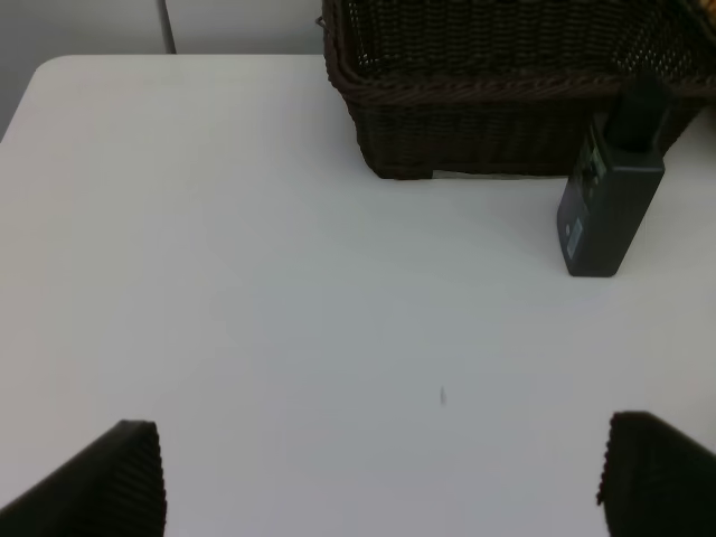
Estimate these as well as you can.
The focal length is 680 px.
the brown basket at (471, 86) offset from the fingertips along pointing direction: 14.4 in
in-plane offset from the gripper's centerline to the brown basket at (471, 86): right by 2.8 in / up by 0.5 in
